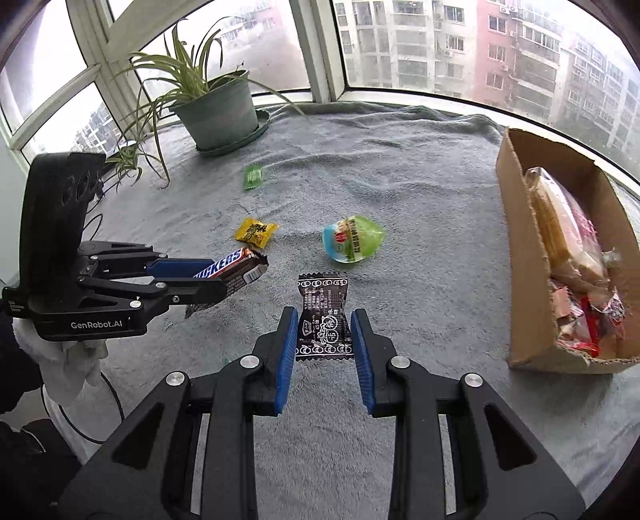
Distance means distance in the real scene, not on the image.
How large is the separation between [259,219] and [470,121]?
1.125ft

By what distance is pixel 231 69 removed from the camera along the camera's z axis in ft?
1.384

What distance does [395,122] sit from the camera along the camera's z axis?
1.090ft

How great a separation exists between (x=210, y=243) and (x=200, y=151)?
22.1 centimetres

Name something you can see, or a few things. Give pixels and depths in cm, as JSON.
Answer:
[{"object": "black candy packet", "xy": [323, 320], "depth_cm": 11.5}, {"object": "grey blanket", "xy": [420, 192], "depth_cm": 23.7}]

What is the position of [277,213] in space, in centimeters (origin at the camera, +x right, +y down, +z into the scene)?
(-4.7, -4.2, 25.7)

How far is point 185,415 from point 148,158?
2.127ft

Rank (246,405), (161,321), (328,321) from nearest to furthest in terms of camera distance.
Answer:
(246,405) < (328,321) < (161,321)

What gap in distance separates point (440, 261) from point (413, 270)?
2.5cm

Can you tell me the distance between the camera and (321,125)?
0.359 m

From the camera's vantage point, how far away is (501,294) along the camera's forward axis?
0.161m

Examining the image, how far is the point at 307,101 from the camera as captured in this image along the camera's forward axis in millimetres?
408

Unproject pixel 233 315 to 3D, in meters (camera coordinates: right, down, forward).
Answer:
(-0.075, 0.054, 0.197)

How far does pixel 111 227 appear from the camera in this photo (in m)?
0.334

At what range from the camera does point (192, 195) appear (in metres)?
0.316

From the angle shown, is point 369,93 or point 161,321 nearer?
point 161,321

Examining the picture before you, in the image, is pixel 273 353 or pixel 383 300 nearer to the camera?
pixel 273 353

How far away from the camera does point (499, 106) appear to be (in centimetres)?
28.7
